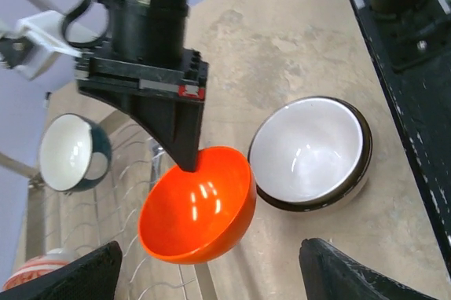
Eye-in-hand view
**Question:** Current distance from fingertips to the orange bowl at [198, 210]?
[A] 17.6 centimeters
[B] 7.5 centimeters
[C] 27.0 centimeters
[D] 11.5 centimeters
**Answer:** [A]

